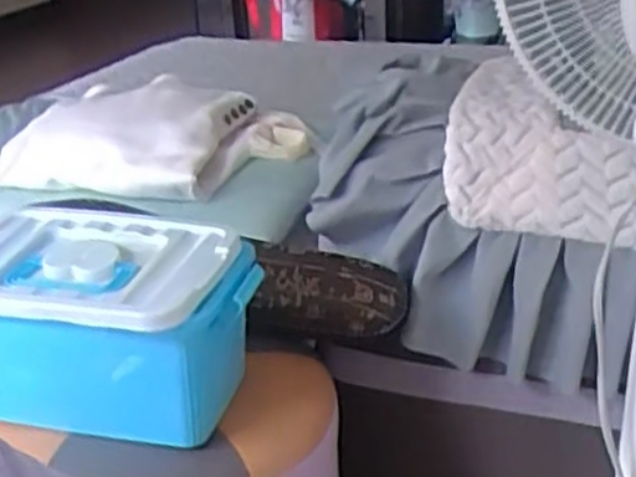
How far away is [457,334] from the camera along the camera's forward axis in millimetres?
930

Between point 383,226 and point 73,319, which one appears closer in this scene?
point 73,319

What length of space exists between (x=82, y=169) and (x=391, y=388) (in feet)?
1.47

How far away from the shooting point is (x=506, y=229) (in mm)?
863

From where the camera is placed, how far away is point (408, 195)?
883 mm

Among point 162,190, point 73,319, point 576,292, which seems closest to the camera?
point 73,319

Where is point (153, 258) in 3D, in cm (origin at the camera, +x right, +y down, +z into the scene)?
(-14.3, 1.8, 76.0)

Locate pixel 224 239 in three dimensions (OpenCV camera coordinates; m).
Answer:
(-0.082, 0.001, 0.765)

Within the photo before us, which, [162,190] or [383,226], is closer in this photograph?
[383,226]

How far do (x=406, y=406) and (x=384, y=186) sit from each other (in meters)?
0.28

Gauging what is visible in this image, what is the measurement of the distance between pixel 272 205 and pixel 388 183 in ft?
0.57

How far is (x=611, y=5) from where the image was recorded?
0.69 metres

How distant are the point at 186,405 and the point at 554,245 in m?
0.39

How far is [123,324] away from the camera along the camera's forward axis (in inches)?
26.09

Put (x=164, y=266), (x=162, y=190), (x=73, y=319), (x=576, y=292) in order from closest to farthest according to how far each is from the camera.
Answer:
1. (x=73, y=319)
2. (x=164, y=266)
3. (x=576, y=292)
4. (x=162, y=190)

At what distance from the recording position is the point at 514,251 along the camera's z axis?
2.871 feet

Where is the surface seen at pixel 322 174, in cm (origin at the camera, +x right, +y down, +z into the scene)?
(0.4, -6.7, 92.5)

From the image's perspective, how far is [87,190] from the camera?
1.05 meters

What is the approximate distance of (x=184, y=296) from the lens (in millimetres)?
685

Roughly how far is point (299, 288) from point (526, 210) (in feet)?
0.76

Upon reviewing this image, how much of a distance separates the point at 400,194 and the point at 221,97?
33.5cm

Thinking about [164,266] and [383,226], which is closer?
[164,266]

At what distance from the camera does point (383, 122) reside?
0.91 metres
